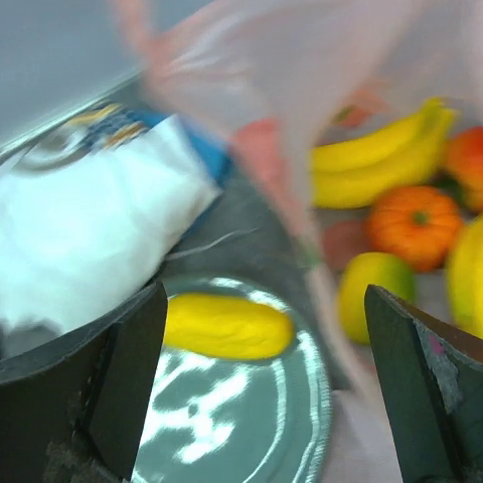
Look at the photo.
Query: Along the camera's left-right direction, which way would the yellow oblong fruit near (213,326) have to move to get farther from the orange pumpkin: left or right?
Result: Left.
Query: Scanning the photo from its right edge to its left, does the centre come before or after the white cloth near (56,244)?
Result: Before.
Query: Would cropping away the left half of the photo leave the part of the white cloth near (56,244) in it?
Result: No.
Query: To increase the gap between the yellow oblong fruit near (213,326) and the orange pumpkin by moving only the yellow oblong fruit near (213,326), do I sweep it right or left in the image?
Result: Left.
